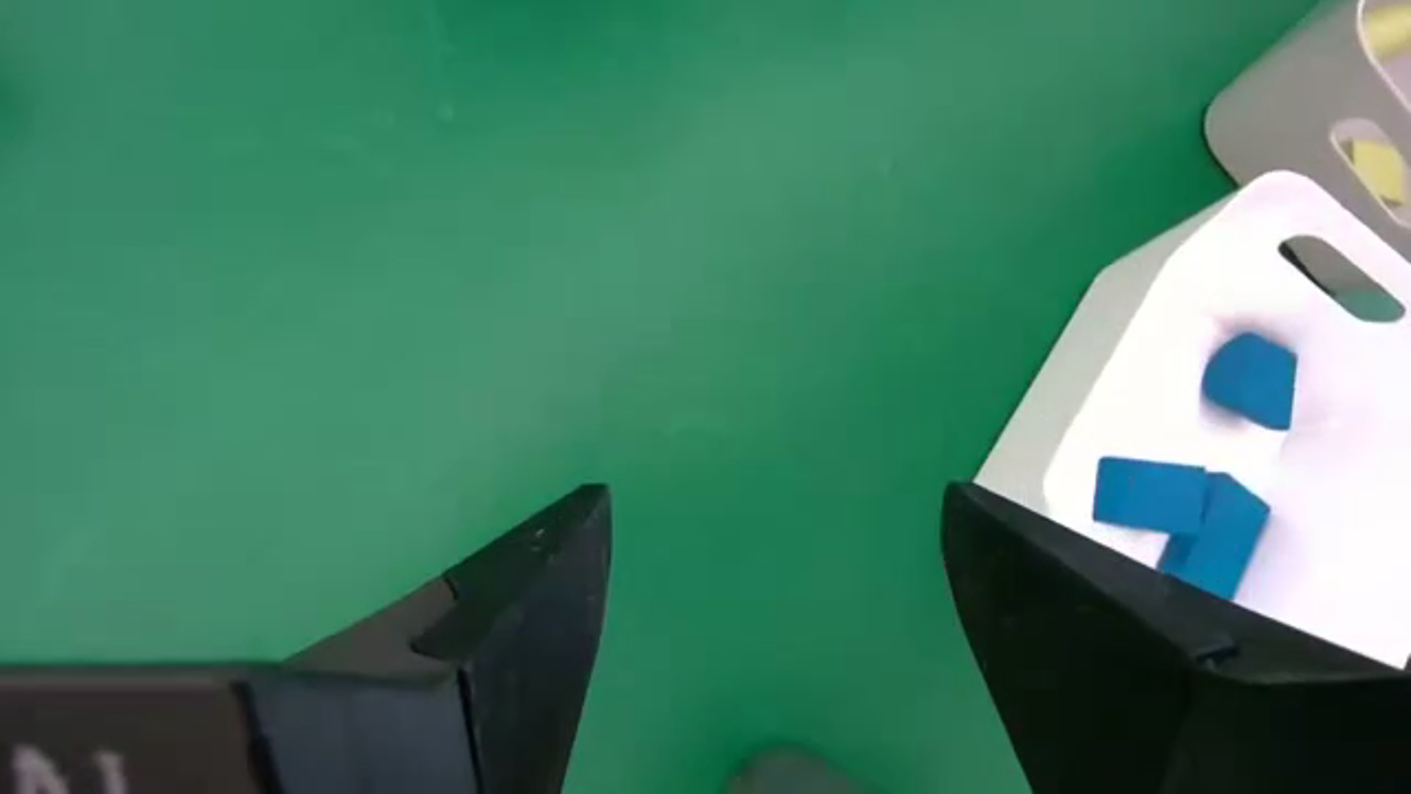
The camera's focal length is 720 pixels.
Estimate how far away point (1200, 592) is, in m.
0.07
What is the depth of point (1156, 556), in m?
0.31
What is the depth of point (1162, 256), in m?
0.27
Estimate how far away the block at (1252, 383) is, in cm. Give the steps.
Physical size ~ 3.5 cm
Edge pixels: (1239, 415), (1272, 340)
Size in the image = sqrt((1272 - 1239)**2 + (415 - 340)**2) = 82 px
Distance = focal length * physical size / size in the image = 720 * 3.5 / 82 = 30.7 cm
